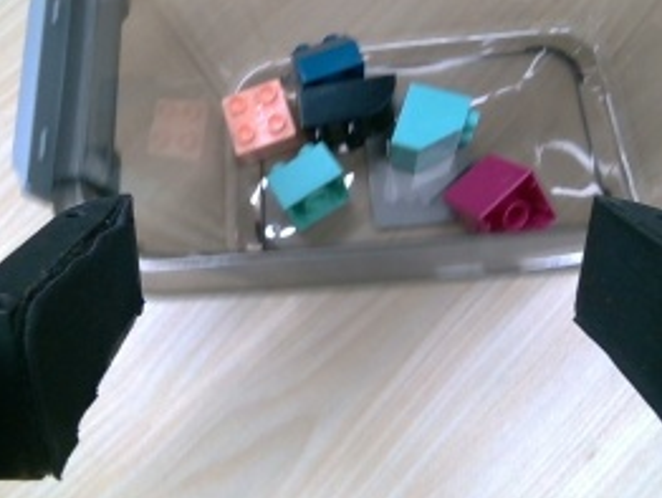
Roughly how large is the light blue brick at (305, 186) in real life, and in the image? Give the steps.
True span ≈ 3.2 cm
Edges: (279, 204), (338, 165)
Span in the image = √((338 − 279)² + (204 − 165)²) = 71 px
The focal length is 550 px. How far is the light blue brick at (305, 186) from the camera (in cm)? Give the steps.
Distance = focal length × true span ÷ span in the image = 550 × 3.2 ÷ 71 = 24.8 cm
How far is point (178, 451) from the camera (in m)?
0.255
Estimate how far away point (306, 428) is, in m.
0.251
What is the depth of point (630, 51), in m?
0.284
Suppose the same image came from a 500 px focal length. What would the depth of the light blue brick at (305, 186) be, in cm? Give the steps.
Distance = focal length × true span ÷ span in the image = 500 × 3.2 ÷ 71 = 22.5 cm
